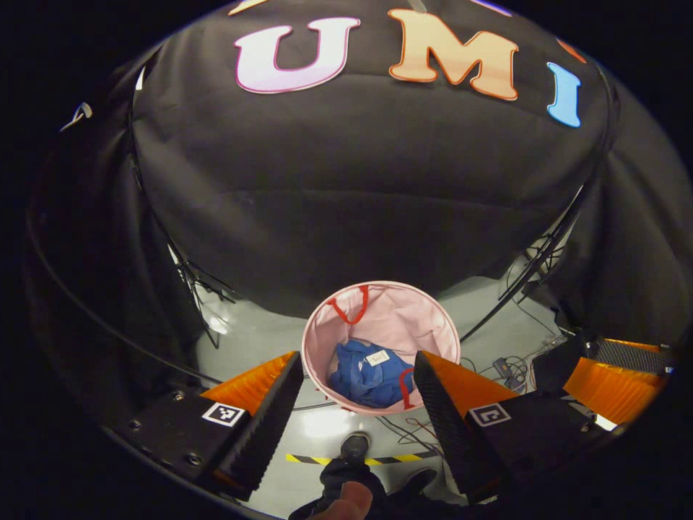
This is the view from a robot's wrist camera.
<question>what is distance of the crumpled blue garment seen at (364, 375) to the camera
Report lengths in m.</question>
<answer>About 0.624 m from the camera.</answer>
<question>How far is the grey floor seen at (237, 339) from me, looking through this camera? Report lengths in m.</question>
<answer>Roughly 0.982 m.</answer>
<question>Is the spot at (318, 225) less than 0.3 m out from the lens? Reply YES or NO.</question>
<answer>NO.</answer>
<question>How far does the spot at (558, 282) lie from the point of view of this shot? Report lengths in m.</question>
<answer>0.869 m or so.</answer>
<question>Need depth of the spot at (234, 344) from the camera. Report lengths in m.</question>
<answer>0.961 m or so.</answer>
<question>please estimate depth for the spot at (337, 228)
Report lengths in m.</question>
<answer>I'd estimate 0.665 m.</answer>
<question>does the spot at (361, 241) sit further than 0.4 m away from the lens
Reply YES or NO.</question>
<answer>YES.</answer>
<question>Find the distance between the spot at (297, 196) and the camera. Report lengths in m.</question>
<answer>I'd say 0.584 m.</answer>
